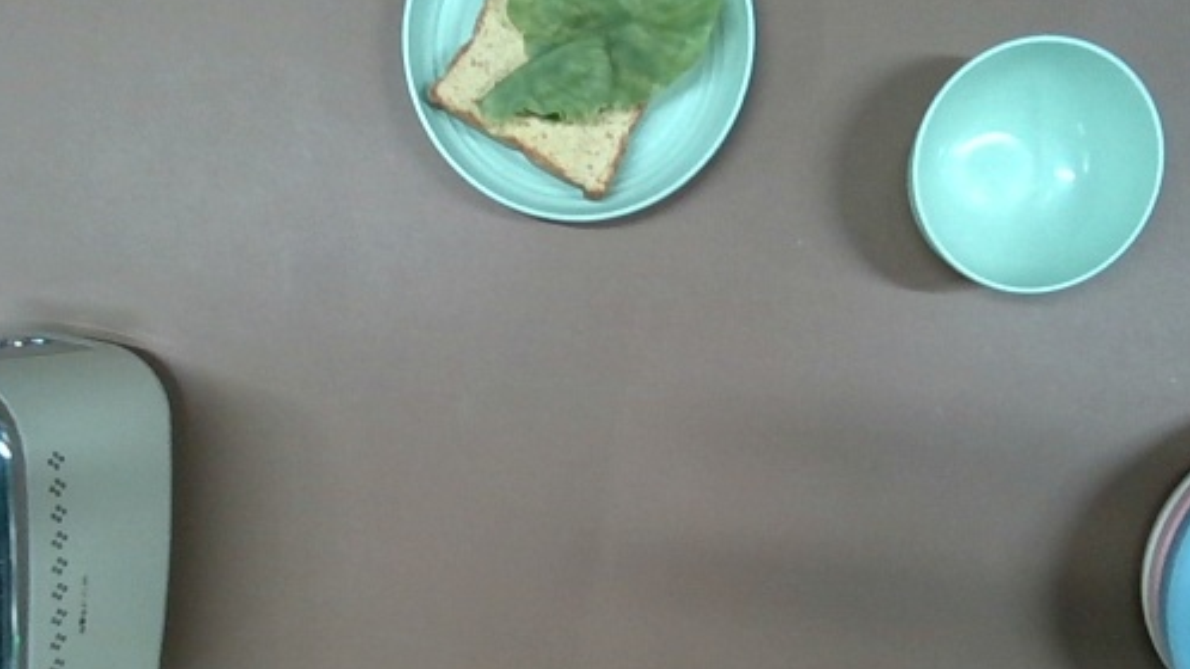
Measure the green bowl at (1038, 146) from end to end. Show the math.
Real span: about 13.4 cm
Edges: (951, 78), (1123, 250)
Apparent span = sqrt((1123 - 951)^2 + (250 - 78)^2) = 243 px
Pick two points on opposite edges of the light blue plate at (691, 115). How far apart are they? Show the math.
Real span: about 20.0 cm
Edges: (402, 46), (753, 46)
Apparent span = 753 - 402 = 351 px
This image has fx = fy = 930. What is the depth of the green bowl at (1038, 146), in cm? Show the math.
Depth = focal length * real span / apparent span = 930 * 13.4 / 243 = 51.3 cm
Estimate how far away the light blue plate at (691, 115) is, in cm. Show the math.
Depth = focal length * real span / apparent span = 930 * 20.0 / 351 = 53.0 cm
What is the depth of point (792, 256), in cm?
55.7
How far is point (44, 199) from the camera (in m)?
0.564
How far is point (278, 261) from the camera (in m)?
0.566
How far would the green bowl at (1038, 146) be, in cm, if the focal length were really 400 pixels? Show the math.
Depth = focal length * real span / apparent span = 400 * 13.4 / 243 = 22.1 cm
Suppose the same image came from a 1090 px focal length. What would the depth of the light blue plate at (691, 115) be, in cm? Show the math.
Depth = focal length * real span / apparent span = 1090 * 20.0 / 351 = 62.1 cm
